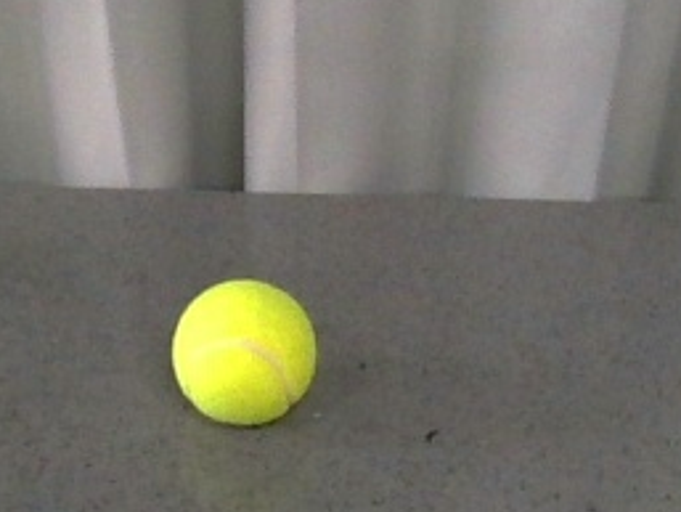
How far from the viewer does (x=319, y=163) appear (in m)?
0.696

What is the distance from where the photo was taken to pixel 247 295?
0.490 metres

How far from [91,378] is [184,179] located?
224 mm

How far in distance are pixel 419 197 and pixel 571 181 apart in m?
0.100

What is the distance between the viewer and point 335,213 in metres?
0.685

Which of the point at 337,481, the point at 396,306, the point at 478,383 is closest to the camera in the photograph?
the point at 337,481

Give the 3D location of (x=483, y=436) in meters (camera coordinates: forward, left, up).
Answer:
(0.512, -0.068, -0.085)

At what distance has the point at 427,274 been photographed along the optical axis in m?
0.629

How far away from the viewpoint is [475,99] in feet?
2.281

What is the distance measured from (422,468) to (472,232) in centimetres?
21.7

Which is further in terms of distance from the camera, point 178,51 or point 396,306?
point 178,51

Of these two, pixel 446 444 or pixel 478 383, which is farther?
pixel 478 383

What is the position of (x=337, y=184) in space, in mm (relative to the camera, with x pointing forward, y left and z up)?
(713, 2, 49)

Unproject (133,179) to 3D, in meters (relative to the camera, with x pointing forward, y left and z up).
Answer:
(0.699, 0.138, 0.052)

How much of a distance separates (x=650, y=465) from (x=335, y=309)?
0.613 feet

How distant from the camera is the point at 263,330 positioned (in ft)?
1.573

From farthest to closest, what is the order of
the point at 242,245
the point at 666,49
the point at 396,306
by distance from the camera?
the point at 666,49
the point at 242,245
the point at 396,306

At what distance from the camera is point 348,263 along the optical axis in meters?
0.636

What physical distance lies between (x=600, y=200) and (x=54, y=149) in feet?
1.214

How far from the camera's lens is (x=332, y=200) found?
698mm

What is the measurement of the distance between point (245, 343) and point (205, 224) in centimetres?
20.8

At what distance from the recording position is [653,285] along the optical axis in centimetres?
63.1

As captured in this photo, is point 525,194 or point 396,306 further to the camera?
point 525,194
